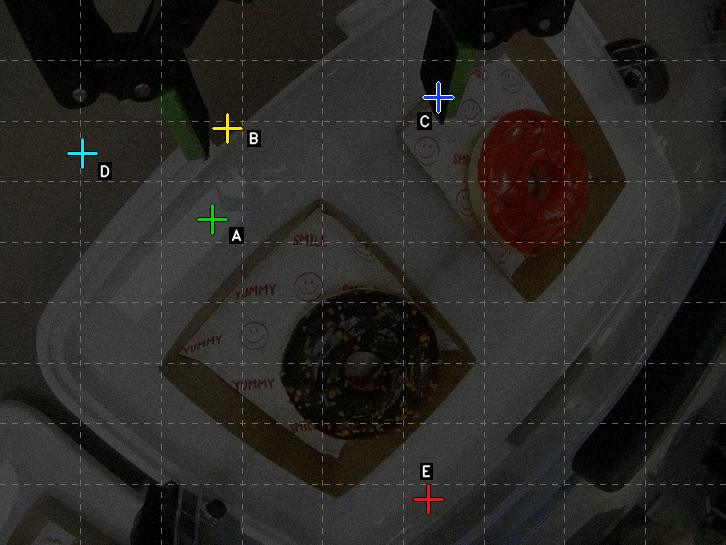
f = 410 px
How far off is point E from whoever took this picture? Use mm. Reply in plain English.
The z-distance from the camera to point E is 277 millimeters.
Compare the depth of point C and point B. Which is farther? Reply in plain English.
Checking point C against point B, the farther from the camera turns out to be point B.
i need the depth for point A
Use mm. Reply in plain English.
In camera coordinates, point A has a depth of 231 millimeters.
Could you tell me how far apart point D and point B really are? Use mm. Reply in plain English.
The segment joining point D and point B has a length of 107 millimeters.
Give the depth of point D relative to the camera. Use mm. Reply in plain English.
From the lens, point D is about 220 millimeters away.
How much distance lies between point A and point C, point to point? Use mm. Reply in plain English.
As the crow flies, point A to point C is 163 millimeters.
